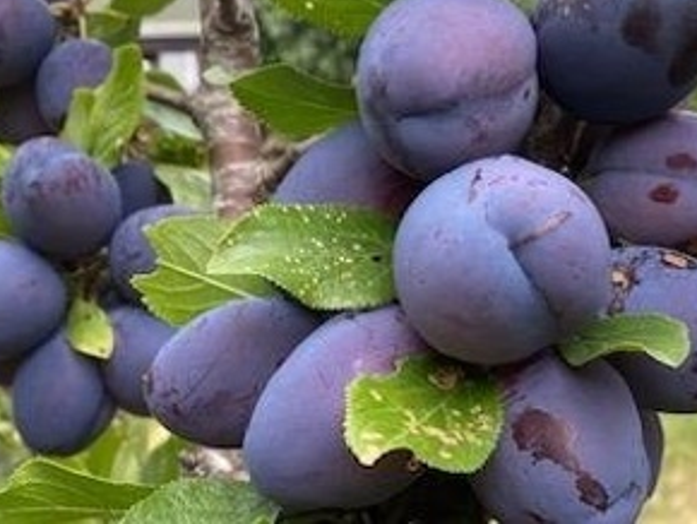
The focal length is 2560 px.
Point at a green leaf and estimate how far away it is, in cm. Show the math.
Pixel: (313, 253)
Edges: (219, 241), (390, 265)
Span in pixels = √((390 - 219)² + (265 - 241)²) = 173 px
Actual span ≈ 3.6 cm
Distance = focal length × actual span / span in pixels = 2560 × 3.6 / 173 = 53.3 cm
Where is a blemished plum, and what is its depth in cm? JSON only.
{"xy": [690, 186], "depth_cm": 55.2}
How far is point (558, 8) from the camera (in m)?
0.54
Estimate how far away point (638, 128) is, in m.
0.56
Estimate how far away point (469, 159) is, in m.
0.53
